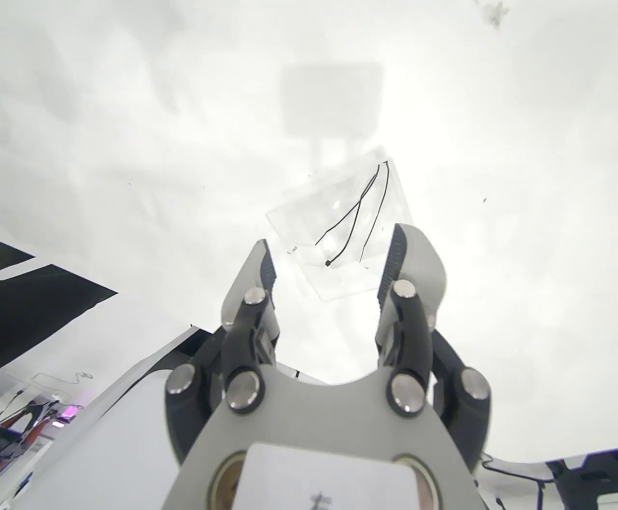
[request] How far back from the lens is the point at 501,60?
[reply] approximately 123 millimetres
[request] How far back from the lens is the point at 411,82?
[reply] approximately 134 millimetres
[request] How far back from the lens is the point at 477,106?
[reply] approximately 135 millimetres
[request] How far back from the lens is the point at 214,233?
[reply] approximately 216 millimetres
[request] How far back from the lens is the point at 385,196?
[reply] approximately 172 millimetres
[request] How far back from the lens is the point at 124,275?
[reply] approximately 271 millimetres
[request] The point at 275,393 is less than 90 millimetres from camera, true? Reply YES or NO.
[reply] YES
